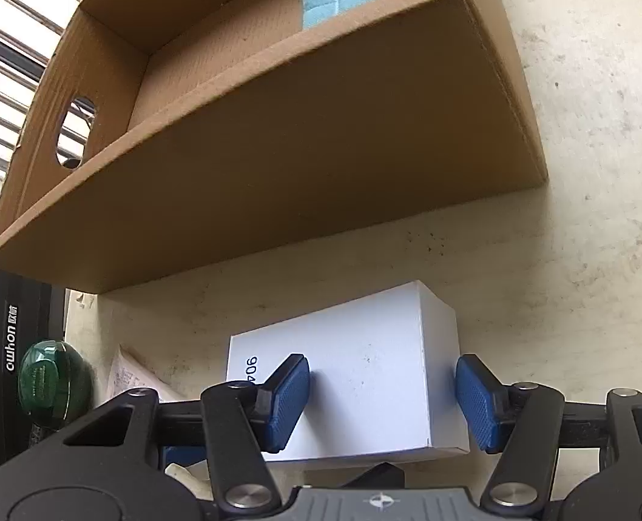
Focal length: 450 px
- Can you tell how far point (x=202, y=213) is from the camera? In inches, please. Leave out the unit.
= 8.4
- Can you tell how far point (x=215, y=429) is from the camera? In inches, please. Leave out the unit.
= 3.1
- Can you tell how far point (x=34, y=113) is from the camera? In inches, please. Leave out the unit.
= 13.1
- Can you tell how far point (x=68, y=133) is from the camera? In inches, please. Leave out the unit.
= 44.2
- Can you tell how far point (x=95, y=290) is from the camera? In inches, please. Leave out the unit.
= 14.1
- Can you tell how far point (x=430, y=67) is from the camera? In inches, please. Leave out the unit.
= 4.4
